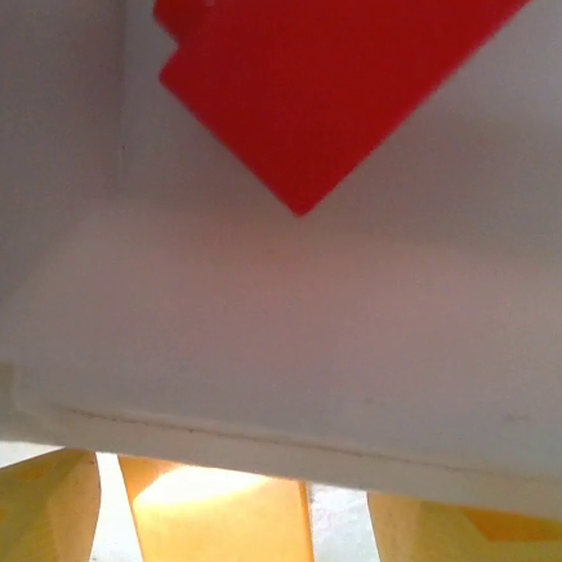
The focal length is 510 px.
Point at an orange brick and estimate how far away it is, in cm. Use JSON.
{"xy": [219, 532], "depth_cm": 8.9}
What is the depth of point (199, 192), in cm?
8.3
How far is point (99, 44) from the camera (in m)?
0.076
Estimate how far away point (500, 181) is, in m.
0.077
